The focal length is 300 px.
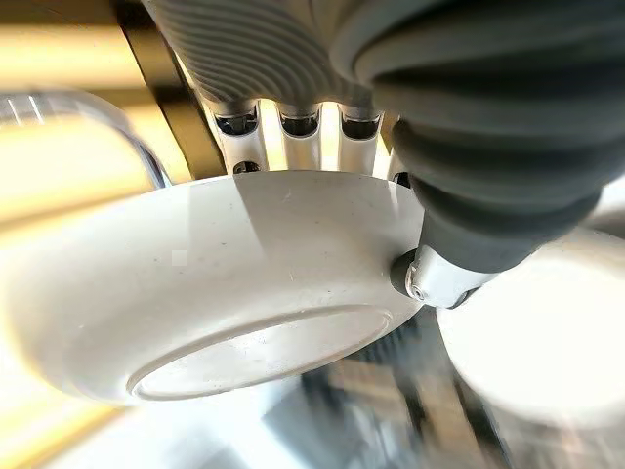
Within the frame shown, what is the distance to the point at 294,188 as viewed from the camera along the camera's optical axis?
9.6 centimetres

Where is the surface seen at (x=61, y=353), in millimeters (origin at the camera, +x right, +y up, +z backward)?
(-88, -34, -104)

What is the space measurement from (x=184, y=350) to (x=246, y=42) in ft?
0.317

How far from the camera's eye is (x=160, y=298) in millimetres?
95

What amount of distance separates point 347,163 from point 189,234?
0.091 meters

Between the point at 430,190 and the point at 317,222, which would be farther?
the point at 317,222

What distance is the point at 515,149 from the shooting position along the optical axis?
53 millimetres

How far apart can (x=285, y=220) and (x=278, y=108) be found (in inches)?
2.33

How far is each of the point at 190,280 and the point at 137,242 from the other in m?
0.019

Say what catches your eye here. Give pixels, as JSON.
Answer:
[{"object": "plate", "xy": [215, 282]}]

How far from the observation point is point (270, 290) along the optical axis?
10.0 cm

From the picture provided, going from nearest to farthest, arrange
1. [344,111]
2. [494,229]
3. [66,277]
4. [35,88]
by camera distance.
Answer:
[494,229]
[66,277]
[344,111]
[35,88]

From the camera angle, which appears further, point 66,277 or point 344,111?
point 344,111

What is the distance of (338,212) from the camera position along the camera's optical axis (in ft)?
0.330

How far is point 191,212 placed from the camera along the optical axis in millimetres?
90

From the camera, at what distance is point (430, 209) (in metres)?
0.070

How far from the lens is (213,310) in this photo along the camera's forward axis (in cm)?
10.1

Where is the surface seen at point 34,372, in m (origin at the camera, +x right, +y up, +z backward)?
(-0.111, -0.047, -0.119)
